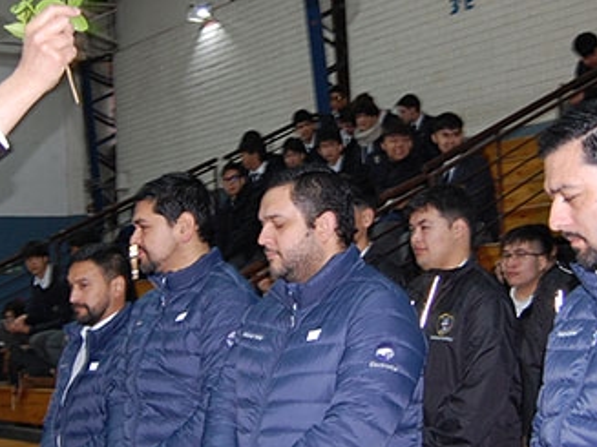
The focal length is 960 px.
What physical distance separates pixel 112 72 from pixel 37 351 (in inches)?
337

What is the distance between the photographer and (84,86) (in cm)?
1531

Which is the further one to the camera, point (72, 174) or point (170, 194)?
point (72, 174)

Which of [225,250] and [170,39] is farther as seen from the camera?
[170,39]

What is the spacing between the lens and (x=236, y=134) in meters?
12.9

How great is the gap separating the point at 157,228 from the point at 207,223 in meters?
0.19

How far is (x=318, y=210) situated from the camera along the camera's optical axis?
278cm

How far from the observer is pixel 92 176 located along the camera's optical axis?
14974 millimetres

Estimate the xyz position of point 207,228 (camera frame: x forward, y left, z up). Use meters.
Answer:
(3.40, 0.33, -0.02)

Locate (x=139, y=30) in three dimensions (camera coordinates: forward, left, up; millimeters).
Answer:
(14729, 2464, 2995)

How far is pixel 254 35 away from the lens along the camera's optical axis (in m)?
12.6

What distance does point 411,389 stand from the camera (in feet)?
8.25

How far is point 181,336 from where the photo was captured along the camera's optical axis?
3.14 metres

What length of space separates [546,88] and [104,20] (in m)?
8.14

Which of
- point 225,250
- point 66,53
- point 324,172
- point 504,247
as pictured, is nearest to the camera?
point 66,53

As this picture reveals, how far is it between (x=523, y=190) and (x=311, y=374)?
6.34 m

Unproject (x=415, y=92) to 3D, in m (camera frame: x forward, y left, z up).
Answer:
(10.66, -1.27, 1.44)

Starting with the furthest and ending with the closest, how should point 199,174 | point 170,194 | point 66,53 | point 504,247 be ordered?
point 199,174, point 504,247, point 170,194, point 66,53

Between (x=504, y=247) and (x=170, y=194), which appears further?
(x=504, y=247)

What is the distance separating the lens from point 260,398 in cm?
269

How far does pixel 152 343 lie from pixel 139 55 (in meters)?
12.0

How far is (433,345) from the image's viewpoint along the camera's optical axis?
142 inches

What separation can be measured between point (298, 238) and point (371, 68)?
28.3 feet
